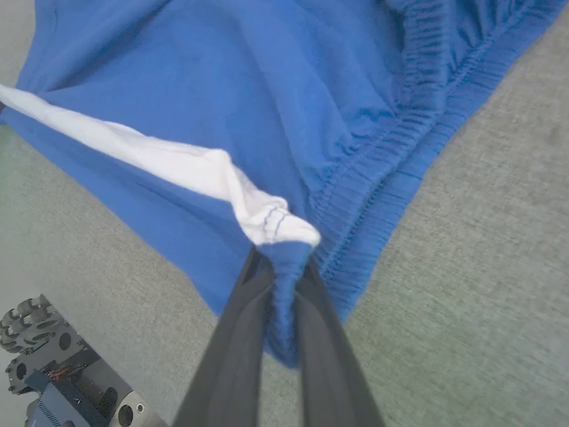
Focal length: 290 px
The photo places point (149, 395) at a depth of 143 millimetres.
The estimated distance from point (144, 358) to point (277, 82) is 149 millimetres.
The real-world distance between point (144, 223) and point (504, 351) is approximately 154 millimetres.
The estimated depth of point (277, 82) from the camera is 122 millimetres.
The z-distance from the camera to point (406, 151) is 108 millimetres.
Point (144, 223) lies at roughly 142 millimetres from the camera.
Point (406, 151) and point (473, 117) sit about 31 millimetres from each other.
